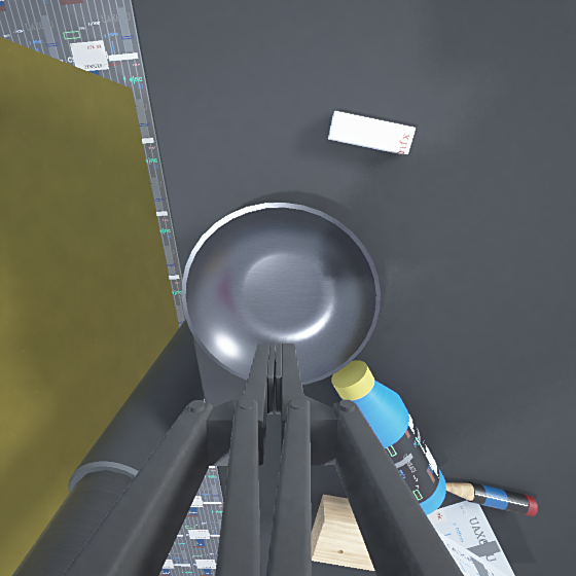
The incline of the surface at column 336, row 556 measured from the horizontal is 2°.
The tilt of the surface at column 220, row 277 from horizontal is 31°.
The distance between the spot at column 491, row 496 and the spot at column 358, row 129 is 34.2 centimeters.
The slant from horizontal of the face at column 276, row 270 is 0°.
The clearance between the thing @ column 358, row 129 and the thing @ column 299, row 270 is 4.5 centimeters.
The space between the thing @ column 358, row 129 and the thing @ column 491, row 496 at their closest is 29.5 centimeters.
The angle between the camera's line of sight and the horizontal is 69°.
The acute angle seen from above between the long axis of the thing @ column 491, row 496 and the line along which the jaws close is 14°.
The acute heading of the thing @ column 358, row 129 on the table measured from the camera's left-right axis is 11°.
